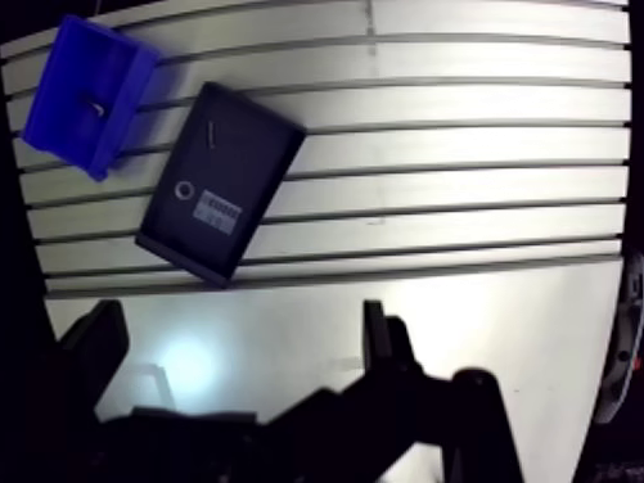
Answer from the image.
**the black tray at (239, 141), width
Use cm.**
The width across the black tray at (239, 141) works out to 12.7 centimetres.

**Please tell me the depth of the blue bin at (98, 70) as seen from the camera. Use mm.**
The estimated depth of the blue bin at (98, 70) from the camera is 507 millimetres.

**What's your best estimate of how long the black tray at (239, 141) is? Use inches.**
Tip to tip, the black tray at (239, 141) measures about 8.1 inches.

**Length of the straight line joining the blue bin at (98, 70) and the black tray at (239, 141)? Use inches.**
Measured point to point, the blue bin at (98, 70) and the black tray at (239, 141) are 7.8 inches apart.

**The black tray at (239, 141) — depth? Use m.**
Relative to the camera, the black tray at (239, 141) sits at a depth of 0.537 metres.

